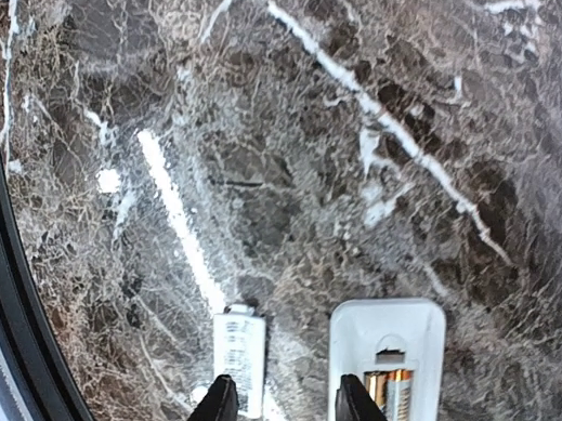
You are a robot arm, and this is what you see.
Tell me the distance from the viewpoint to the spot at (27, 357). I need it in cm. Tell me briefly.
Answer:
About 18.8 cm.
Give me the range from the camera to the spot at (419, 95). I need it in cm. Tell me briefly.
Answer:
About 16.0 cm.
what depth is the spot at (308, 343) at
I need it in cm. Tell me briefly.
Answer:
It's roughly 16.3 cm from the lens.
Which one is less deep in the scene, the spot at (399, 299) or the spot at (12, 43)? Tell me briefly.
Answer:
The spot at (399, 299) is nearer the lens.
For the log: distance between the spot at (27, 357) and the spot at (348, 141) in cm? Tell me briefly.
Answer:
Looks like 23.2 cm.
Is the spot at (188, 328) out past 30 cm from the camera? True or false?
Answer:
False
